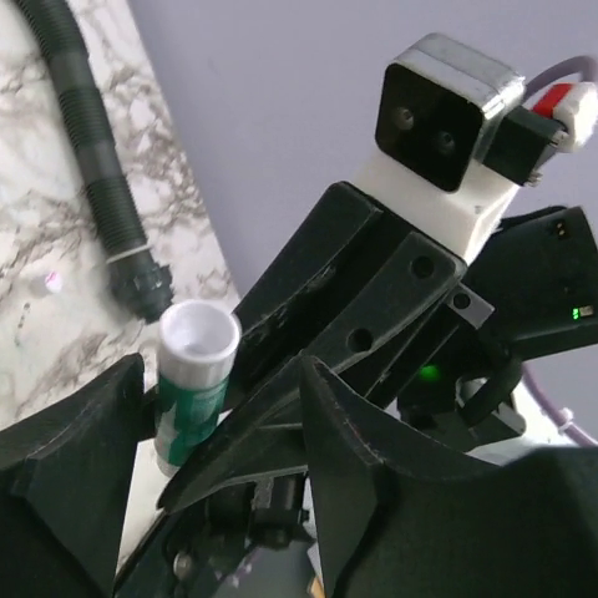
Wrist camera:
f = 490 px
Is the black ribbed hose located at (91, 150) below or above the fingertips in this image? Above
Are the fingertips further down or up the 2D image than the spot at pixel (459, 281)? Down
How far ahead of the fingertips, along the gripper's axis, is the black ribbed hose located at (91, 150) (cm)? Approximately 38.3 centimeters
